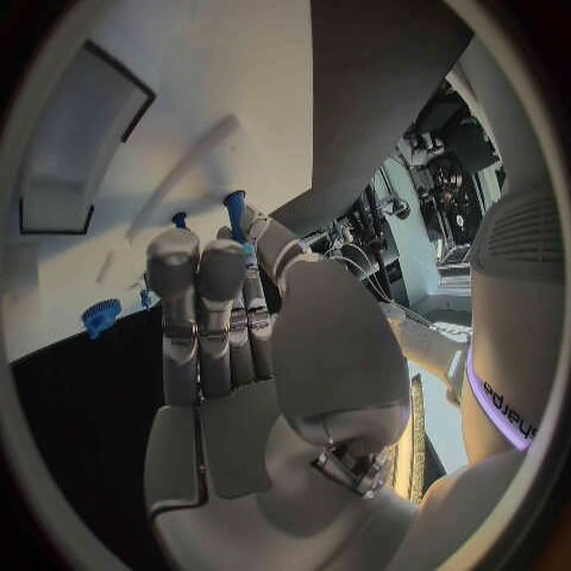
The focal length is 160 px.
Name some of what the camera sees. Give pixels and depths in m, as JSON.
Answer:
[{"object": "small blue peg", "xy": [233, 215], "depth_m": 0.121}]

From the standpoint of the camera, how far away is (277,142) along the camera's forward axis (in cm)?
10.4

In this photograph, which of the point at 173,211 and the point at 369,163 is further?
the point at 369,163

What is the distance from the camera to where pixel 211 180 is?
0.330 feet

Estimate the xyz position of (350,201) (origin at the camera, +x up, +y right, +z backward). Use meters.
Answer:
(0.207, 0.210, -0.440)

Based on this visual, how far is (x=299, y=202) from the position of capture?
25.7 cm

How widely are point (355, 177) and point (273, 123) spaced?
0.808 feet

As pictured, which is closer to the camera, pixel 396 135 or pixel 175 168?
pixel 175 168

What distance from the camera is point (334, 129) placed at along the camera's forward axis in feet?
0.38

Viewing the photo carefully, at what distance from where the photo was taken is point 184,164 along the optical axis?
74 mm

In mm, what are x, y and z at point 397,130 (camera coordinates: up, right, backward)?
(169, 158, -144)

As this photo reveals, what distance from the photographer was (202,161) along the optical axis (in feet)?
0.27

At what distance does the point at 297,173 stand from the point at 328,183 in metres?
0.10

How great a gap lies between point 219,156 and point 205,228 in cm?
8.2

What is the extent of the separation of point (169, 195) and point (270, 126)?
0.252ft

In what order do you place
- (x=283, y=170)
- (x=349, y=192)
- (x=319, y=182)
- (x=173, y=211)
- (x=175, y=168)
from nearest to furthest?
(x=175, y=168), (x=173, y=211), (x=283, y=170), (x=319, y=182), (x=349, y=192)

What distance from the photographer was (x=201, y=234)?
16.2cm

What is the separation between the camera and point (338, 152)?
0.523 feet
